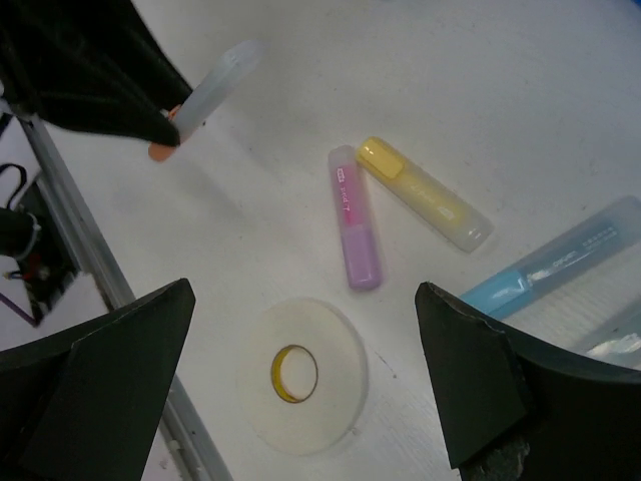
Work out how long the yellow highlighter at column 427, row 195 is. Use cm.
Roughly 11.3cm
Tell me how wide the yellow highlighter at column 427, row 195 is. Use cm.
Roughly 2.6cm
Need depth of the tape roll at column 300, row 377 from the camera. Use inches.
Roughly 11.8in
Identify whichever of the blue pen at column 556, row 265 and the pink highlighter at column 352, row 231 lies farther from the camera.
The pink highlighter
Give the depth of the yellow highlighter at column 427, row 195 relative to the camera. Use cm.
Roughly 26.6cm
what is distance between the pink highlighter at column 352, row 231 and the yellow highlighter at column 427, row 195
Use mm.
Roughly 59mm
